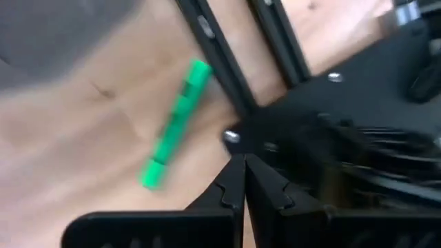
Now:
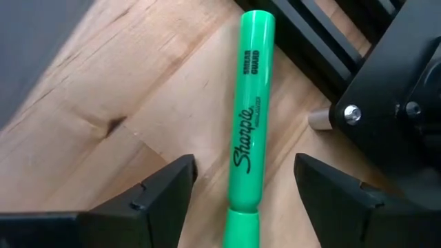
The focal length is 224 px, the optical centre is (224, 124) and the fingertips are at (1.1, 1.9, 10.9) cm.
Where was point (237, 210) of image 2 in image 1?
[155, 160]
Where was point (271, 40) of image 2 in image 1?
[199, 81]
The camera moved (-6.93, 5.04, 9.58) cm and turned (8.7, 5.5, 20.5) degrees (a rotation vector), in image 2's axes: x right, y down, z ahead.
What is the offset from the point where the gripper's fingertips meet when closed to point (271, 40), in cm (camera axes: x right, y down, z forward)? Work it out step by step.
Same point in image 1: (199, 81)
Lens distortion: small
Without the rotation = (199, 81) rotated by (-8.7, -5.5, -20.5) degrees = (170, 130)
Disparity in x = 170 - 271 = -101 px
Pixels from centre = 170 - 224 = -54 px
Depth = (focal length * move right - pixels from centre * move ahead) / disparity = (224 * (-6.93) - (-54) * 9.58) / (-101) = (-1552.32 - (-517.32)) / (-101) = -1035 / (-101) = 10.2 cm
Right of the camera = (x - centre x) * depth / focal length = (271 - 224) * 10.2 / 224 = 2.1 cm
Down from the camera = (y - centre y) * depth / focal length = (40 - 124) * 10.2 / 224 = -3.8 cm
From the fingertips = (right, down, depth) - fingertips = (2.1, -3.8, 10.2) - (1.1, 1.9, 10.9) = (1.0, -5.7, -0.7) cm
Between the fingers? no
